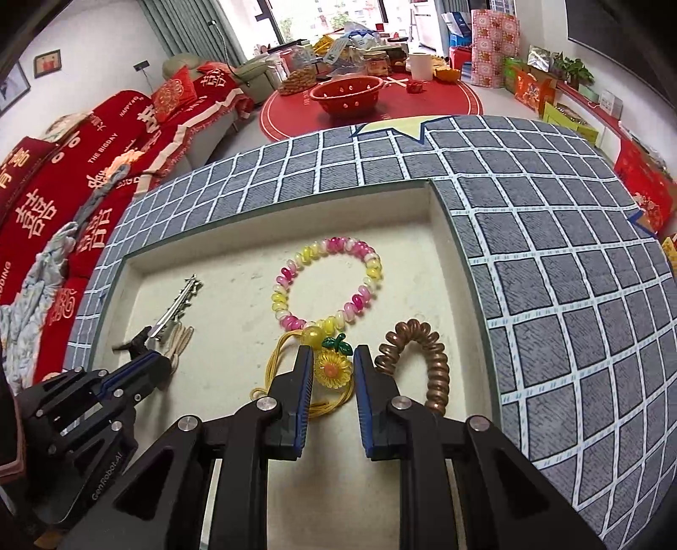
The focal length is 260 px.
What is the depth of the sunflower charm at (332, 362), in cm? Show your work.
Physical span ≈ 2.6 cm
Edges: (332, 388), (333, 338)
Span in pixels = sqrt((333 - 332)^2 + (388 - 338)^2) = 50 px
Depth = focal length * physical span / span in pixels = 260 * 2.6 / 50 = 13.5 cm
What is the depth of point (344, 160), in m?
0.232
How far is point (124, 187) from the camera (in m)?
0.765
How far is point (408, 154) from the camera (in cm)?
21.5
